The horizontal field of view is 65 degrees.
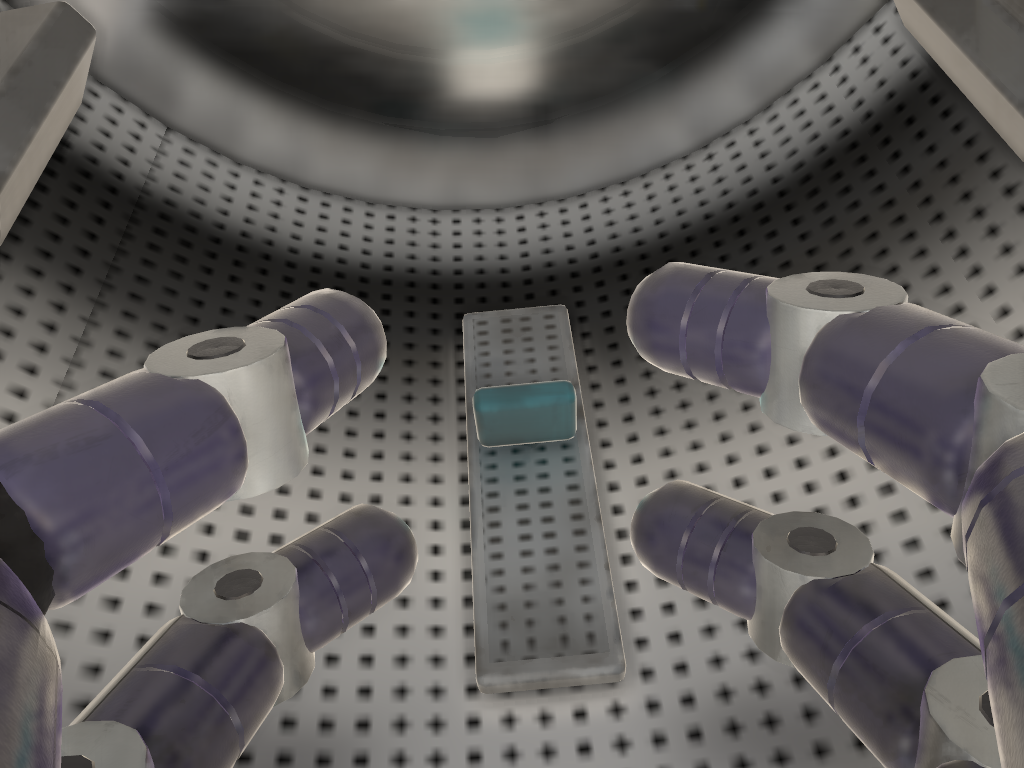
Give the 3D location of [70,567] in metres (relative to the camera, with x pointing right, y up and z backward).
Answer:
(-0.064, -0.027, -0.117)

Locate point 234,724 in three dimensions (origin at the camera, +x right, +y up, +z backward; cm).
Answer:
(-5.5, -6.7, -15.9)

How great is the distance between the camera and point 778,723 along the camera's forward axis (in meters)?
0.253

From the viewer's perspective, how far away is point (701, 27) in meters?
0.390

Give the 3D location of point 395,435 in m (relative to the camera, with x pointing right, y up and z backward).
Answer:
(-0.050, -0.022, -0.344)

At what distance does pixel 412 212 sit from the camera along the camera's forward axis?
451 millimetres

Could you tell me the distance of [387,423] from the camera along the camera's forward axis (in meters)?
0.348

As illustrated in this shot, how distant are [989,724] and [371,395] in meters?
0.270

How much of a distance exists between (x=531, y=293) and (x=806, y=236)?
0.132 m

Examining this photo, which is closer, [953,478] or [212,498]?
[953,478]

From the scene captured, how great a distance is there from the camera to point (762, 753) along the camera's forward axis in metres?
0.249

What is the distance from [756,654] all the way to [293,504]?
6.93 inches

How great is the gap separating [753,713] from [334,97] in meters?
0.334

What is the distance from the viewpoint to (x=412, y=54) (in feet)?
1.241

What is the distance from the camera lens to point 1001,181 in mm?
300

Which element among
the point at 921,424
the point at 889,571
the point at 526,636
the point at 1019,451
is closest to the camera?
the point at 1019,451

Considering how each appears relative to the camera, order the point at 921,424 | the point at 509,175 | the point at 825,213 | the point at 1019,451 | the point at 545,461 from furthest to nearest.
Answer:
the point at 509,175, the point at 825,213, the point at 545,461, the point at 921,424, the point at 1019,451

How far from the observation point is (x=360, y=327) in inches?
6.97

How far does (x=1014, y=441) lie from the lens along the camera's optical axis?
0.341 ft

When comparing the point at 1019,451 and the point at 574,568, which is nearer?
the point at 1019,451

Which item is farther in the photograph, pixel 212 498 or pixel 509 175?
pixel 509 175

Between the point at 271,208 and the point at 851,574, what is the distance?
0.340 meters

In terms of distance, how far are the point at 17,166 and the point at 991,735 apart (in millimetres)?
323
